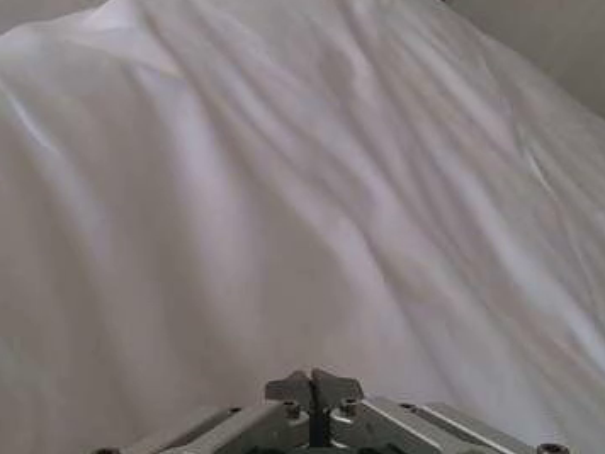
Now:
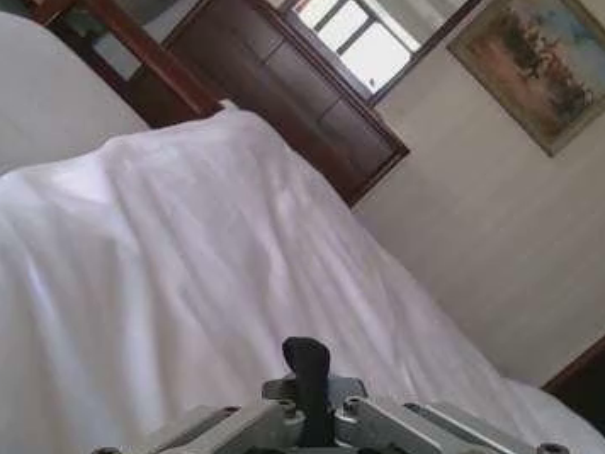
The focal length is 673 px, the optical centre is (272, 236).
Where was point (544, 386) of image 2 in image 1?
out of view
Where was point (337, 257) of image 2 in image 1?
[431, 49]
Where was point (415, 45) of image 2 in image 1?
out of view
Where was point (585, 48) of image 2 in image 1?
out of view
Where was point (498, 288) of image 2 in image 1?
out of view
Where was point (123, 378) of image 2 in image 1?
[172, 224]
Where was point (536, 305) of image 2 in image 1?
out of view
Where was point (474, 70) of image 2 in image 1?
out of view
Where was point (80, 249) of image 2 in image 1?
[98, 83]
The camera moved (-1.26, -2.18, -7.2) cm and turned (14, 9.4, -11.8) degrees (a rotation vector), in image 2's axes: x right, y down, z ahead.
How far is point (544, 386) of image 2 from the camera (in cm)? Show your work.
In image 1: out of view, so can't triangulate
Estimated depth ≈ 371.4 cm
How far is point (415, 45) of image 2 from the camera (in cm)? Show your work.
In image 1: out of view, so can't triangulate
Estimated depth ≈ 339.3 cm
